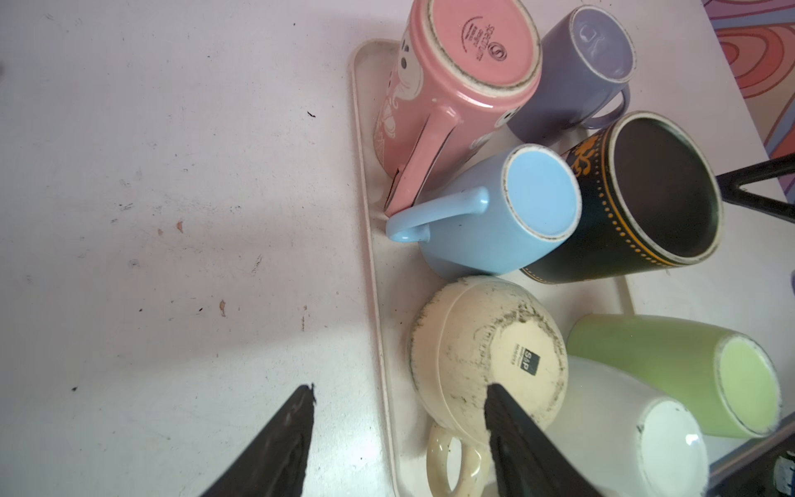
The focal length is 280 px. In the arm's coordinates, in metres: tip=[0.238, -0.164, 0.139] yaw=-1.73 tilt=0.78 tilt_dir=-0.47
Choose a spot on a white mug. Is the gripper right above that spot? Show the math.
White mug: at (487, 337)
Where the gripper would land: (349, 361)
Gap right in the picture: about 0.061 m
Gap up in the picture: about 0.019 m
Picture right, in the arm's axes = (cos(yaw), sin(yaw)) = (cos(-1.73), sin(-1.73)) = (-0.159, -0.987)
Picture up, in the arm's axes = (-sin(yaw), cos(yaw)) = (0.987, -0.159)
Move = gap right * picture right + gap up * picture up = 0.061 * (-0.159, -0.987) + 0.019 * (0.987, -0.159) = (0.009, -0.063) m
Goal = tip + move = (0.238, -0.164) + (0.009, -0.063) = (0.247, -0.227) m
Distance to move = sqrt(0.009^2 + (-0.063)^2) = 0.064 m
Lined up (within 0.02 m)? 0.064 >= 0.02, so no
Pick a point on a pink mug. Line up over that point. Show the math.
Pink mug: at (465, 75)
Where the gripper would land: (349, 361)
Gap right in the picture: about 0.040 m
Gap up in the picture: about 0.145 m
Picture right, in the arm's axes = (cos(yaw), sin(yaw)) = (cos(-1.73), sin(-1.73)) = (-0.159, -0.987)
Picture up, in the arm's axes = (-sin(yaw), cos(yaw)) = (0.987, -0.159)
Move = gap right * picture right + gap up * picture up = 0.040 * (-0.159, -0.987) + 0.145 * (0.987, -0.159) = (0.137, -0.063) m
Goal = tip + move = (0.238, -0.164) + (0.137, -0.063) = (0.375, -0.227) m
Distance to move = sqrt(0.137^2 + (-0.063)^2) = 0.151 m
Already lined up (within 0.02 m)? 0.151 >= 0.02, so no
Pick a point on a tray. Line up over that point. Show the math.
Tray: at (407, 282)
Where the gripper would land: (349, 361)
Gap right in the picture: about 0.046 m
Gap up in the picture: about 0.058 m
Picture right, in the arm's axes = (cos(yaw), sin(yaw)) = (cos(-1.73), sin(-1.73)) = (-0.159, -0.987)
Picture up, in the arm's axes = (-sin(yaw), cos(yaw)) = (0.987, -0.159)
Move = gap right * picture right + gap up * picture up = 0.046 * (-0.159, -0.987) + 0.058 * (0.987, -0.159) = (0.050, -0.055) m
Goal = tip + move = (0.238, -0.164) + (0.050, -0.055) = (0.288, -0.219) m
Distance to move = sqrt(0.050^2 + (-0.055)^2) = 0.074 m
Already lined up (within 0.02 m)? 0.074 >= 0.02, so no
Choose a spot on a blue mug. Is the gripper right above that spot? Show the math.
Blue mug: at (503, 214)
Where the gripper would land: (349, 361)
Gap right in the picture: about 0.068 m
Gap up in the picture: about 0.080 m
Picture right, in the arm's axes = (cos(yaw), sin(yaw)) = (cos(-1.73), sin(-1.73)) = (-0.159, -0.987)
Picture up, in the arm's axes = (-sin(yaw), cos(yaw)) = (0.987, -0.159)
Move = gap right * picture right + gap up * picture up = 0.068 * (-0.159, -0.987) + 0.080 * (0.987, -0.159) = (0.068, -0.080) m
Goal = tip + move = (0.238, -0.164) + (0.068, -0.080) = (0.306, -0.244) m
Distance to move = sqrt(0.068^2 + (-0.080)^2) = 0.105 m
Lined up (within 0.02 m)? 0.105 >= 0.02, so no
